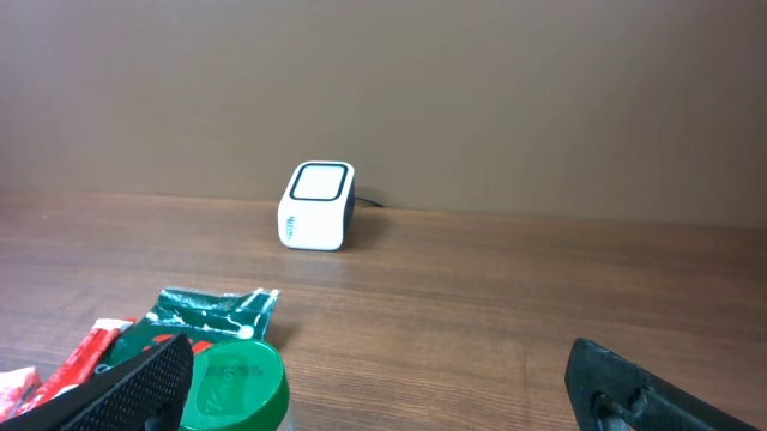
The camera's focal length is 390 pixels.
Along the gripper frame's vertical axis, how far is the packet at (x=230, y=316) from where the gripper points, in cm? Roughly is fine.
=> 17 down
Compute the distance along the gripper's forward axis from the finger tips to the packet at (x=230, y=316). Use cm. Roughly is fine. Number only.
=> 22
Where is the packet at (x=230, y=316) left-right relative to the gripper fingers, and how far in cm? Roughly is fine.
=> 14 to the left
